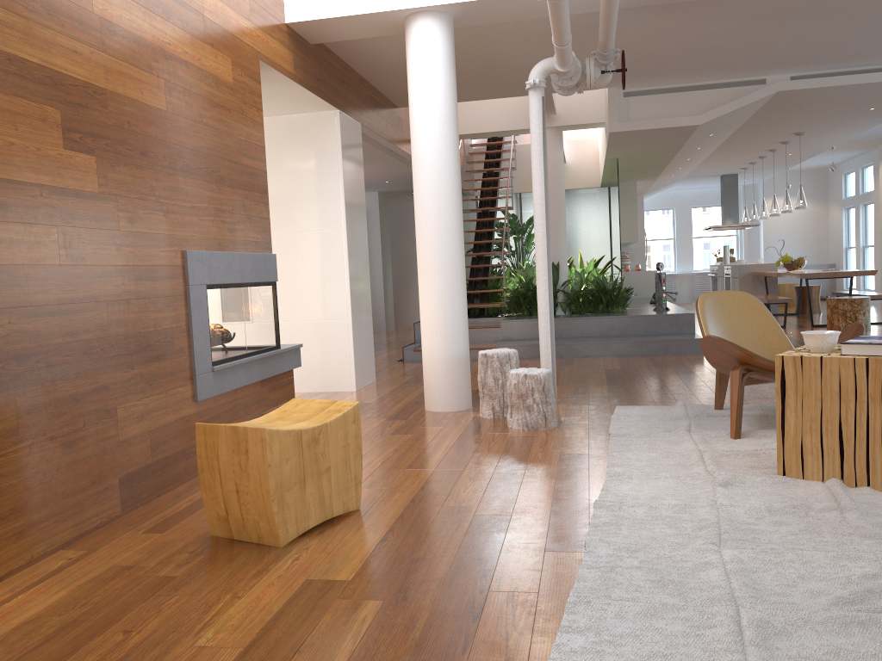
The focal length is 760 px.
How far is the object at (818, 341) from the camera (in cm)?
318.7
